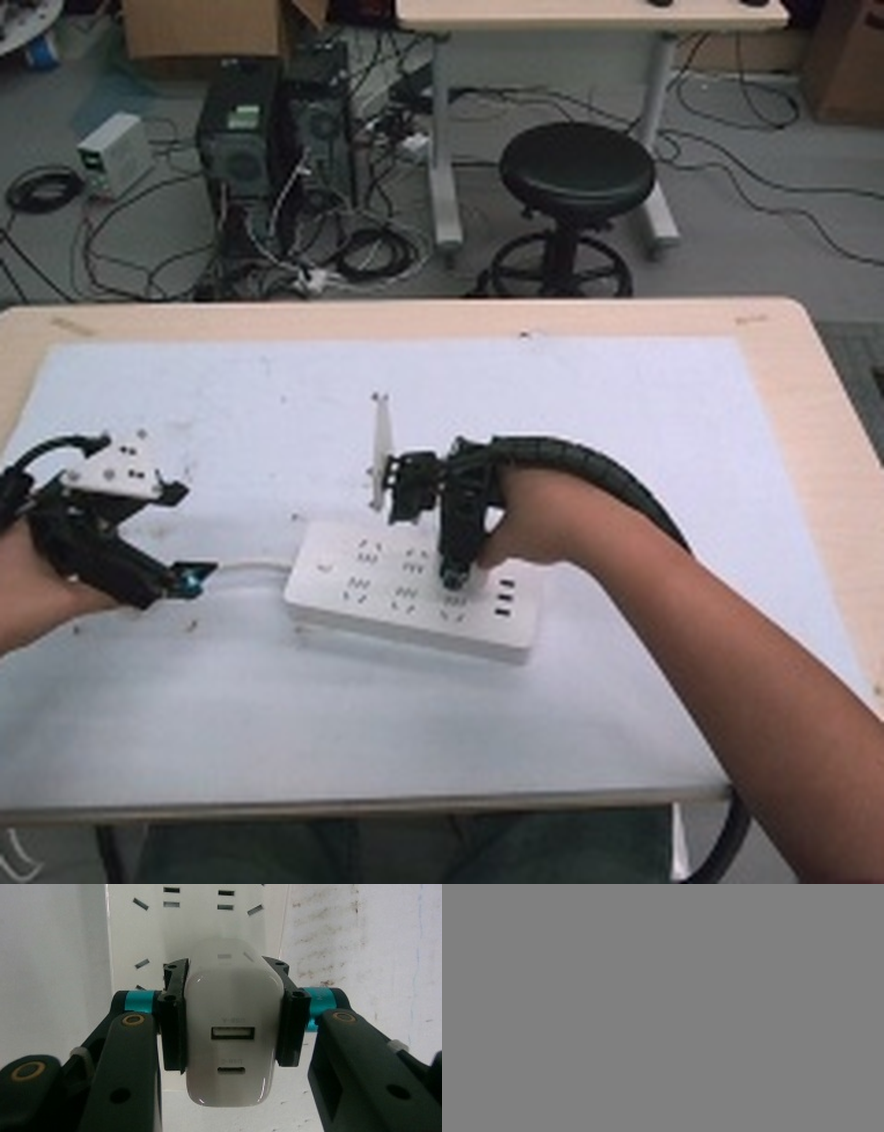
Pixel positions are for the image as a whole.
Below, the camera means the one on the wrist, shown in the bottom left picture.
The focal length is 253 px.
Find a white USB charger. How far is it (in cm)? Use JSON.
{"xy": [230, 1041], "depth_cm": 8.7}
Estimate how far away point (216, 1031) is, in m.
0.087
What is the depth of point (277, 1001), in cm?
8.3
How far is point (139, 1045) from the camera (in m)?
0.065
